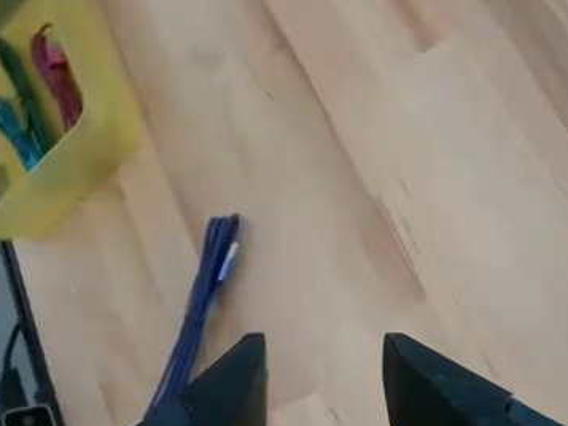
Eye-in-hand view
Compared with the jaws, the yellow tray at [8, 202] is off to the left.
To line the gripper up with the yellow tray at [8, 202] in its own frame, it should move 235 millimeters to the left and 44 millimeters down.
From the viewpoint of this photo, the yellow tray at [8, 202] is 420 millimeters away.
